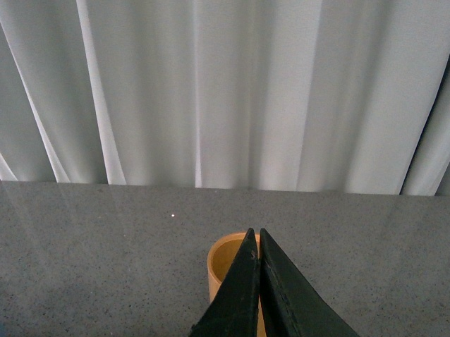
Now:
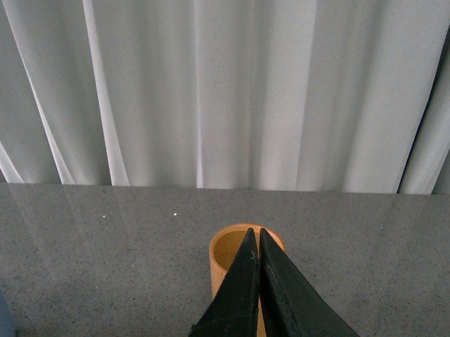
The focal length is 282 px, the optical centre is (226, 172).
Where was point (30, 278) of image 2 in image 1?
[23, 282]
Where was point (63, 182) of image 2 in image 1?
[58, 181]
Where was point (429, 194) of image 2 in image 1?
[433, 195]
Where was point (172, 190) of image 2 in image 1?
[170, 189]
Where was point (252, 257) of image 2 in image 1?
on the gripper
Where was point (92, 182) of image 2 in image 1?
[87, 181]
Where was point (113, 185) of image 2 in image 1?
[110, 183]
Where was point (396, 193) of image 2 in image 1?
[399, 194]
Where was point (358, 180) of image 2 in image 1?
[360, 180]
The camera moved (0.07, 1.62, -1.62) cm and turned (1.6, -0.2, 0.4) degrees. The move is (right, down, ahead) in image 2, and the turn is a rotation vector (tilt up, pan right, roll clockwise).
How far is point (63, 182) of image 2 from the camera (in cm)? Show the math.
In image 1: (58, 181)
Lens distortion: small
Without the rotation = (58, 181) rotated by (-1.6, 0.2, -0.4) degrees = (59, 190)
Disparity in y = 190 - 182 = 8 px, too small to triangulate
Estimated depth ≈ 66.9 cm
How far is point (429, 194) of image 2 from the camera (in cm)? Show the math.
In image 1: (433, 195)
Lens distortion: small
Without the rotation = (433, 195) rotated by (-1.6, 0.2, -0.4) degrees = (435, 202)
Disparity in y = 202 - 194 = 8 px, too small to triangulate
Estimated depth ≈ 63.1 cm
